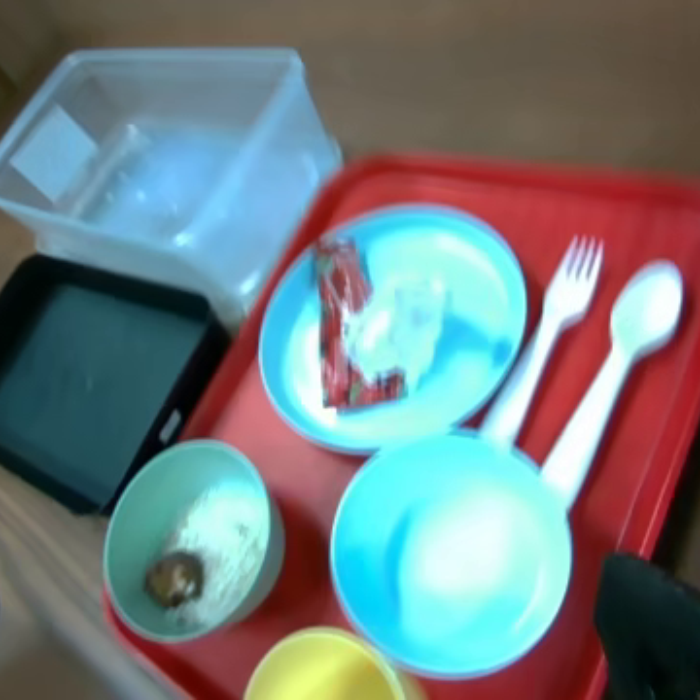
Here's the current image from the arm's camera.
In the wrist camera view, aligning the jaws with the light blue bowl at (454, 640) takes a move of 8 cm right and 20 cm down.
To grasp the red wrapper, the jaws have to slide right.
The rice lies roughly 33 cm from the fingertips.
